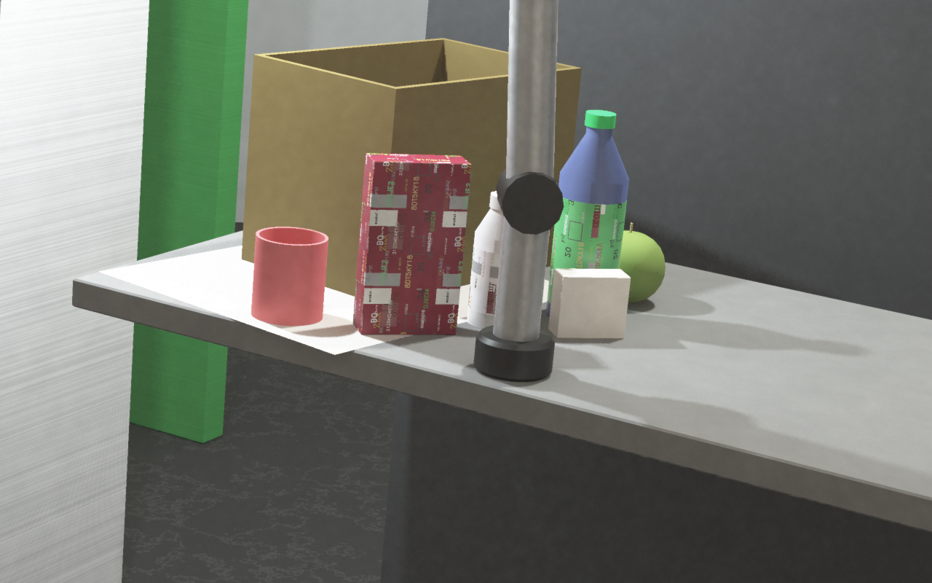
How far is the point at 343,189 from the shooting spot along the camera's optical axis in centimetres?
211.6

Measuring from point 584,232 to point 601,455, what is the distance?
0.625m

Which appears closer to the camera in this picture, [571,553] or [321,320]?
[321,320]

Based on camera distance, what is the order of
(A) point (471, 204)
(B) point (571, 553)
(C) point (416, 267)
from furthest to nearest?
(B) point (571, 553), (A) point (471, 204), (C) point (416, 267)

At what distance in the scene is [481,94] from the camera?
215.3 cm

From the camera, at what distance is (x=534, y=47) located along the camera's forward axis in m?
1.832

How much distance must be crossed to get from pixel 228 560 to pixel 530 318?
4.626 ft

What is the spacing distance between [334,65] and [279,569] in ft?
3.748

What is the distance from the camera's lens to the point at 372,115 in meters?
2.075

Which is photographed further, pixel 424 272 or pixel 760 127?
pixel 760 127

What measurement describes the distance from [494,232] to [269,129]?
0.292 m

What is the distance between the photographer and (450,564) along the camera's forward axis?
9.127ft

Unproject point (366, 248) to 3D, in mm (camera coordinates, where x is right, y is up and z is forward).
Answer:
(-94, 41, 1981)

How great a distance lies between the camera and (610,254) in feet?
6.846

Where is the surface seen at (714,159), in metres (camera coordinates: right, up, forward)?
(0.295, 0.157, 2.485)

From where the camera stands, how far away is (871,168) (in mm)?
2392

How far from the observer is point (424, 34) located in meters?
5.205

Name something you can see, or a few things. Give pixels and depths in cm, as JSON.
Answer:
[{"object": "box", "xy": [589, 303], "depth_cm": 204.6}]
